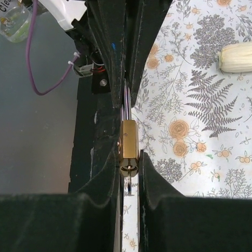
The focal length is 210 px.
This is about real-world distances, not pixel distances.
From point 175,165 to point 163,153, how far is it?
1.22 inches

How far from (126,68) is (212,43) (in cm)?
38.8

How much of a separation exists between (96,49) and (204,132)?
0.296 m

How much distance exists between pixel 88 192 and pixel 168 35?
509 mm

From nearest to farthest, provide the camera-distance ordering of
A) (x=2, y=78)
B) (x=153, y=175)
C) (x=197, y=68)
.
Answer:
(x=153, y=175) < (x=197, y=68) < (x=2, y=78)

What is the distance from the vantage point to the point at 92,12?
0.510 ft

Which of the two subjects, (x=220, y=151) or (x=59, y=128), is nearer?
(x=220, y=151)

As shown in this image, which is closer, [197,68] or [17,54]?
[197,68]

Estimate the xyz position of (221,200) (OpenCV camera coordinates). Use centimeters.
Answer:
(1.5, 1.2, 3.3)

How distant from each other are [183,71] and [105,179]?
0.419m

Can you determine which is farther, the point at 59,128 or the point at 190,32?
the point at 59,128

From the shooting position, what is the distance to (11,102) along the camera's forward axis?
638 mm

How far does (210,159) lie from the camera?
0.386 meters

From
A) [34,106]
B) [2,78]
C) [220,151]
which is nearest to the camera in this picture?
[220,151]

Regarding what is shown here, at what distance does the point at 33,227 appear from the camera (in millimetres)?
31

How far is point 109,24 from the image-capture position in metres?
0.129

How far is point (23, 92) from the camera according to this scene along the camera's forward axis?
0.632m

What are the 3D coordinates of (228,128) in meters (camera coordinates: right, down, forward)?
(0.192, 0.004, 0.393)

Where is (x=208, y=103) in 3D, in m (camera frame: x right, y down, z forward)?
(0.166, -0.044, 0.420)

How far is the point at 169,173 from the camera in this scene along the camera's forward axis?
40.4cm

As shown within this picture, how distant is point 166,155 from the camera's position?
417 millimetres

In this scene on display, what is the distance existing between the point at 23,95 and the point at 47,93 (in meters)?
0.088

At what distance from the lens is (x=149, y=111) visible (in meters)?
0.462
